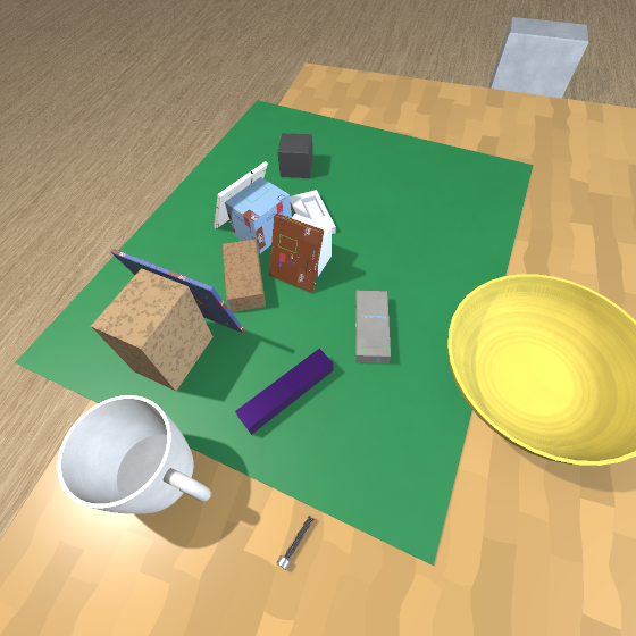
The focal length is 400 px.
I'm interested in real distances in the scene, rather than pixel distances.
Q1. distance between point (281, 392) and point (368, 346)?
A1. 9 centimetres

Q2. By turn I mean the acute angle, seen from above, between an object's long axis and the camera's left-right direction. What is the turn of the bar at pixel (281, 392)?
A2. 40 deg

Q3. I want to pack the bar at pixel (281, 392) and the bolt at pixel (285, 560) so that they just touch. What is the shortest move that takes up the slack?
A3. 8 centimetres

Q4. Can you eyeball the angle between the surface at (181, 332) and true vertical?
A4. 0 deg

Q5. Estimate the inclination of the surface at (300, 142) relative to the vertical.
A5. 90 deg

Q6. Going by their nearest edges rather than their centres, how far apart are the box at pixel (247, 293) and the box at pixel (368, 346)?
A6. 9 centimetres

